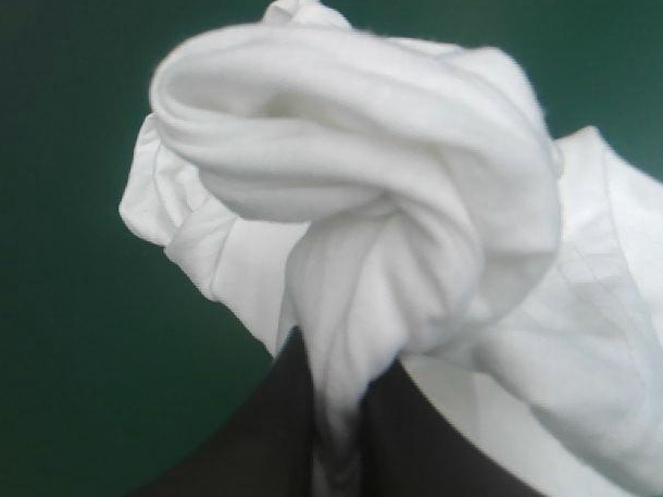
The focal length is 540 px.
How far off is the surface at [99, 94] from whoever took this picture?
roughly 0.325 metres
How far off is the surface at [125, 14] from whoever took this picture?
roughly 0.326 metres
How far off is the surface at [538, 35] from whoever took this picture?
roughly 0.226 metres
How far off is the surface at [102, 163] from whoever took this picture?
roughly 0.316 metres
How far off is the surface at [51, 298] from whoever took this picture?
roughly 0.317 metres
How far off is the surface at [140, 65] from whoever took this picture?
roughly 0.314 metres
